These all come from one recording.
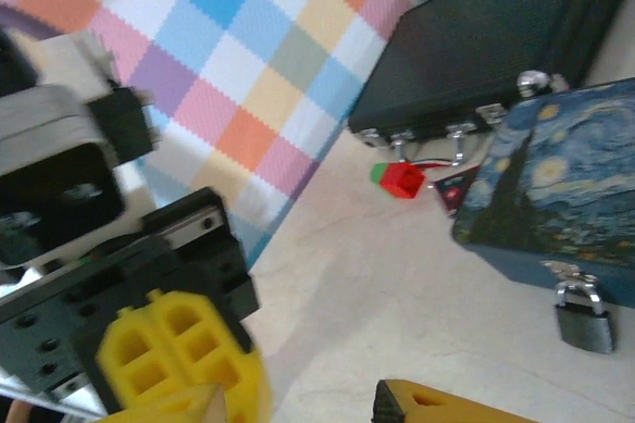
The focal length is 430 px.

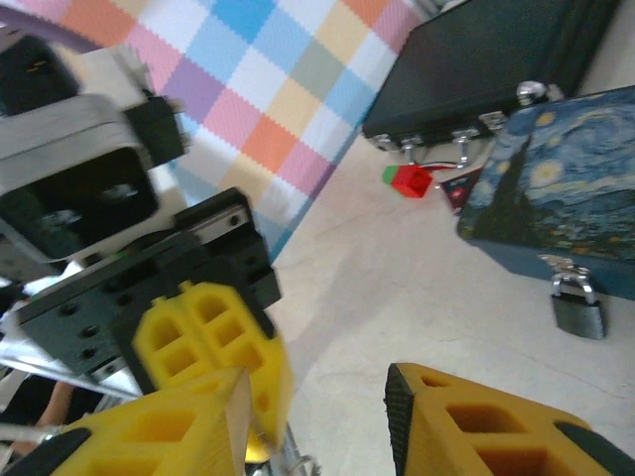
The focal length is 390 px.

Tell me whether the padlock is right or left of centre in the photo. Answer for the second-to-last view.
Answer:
right
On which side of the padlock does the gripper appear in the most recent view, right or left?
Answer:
left
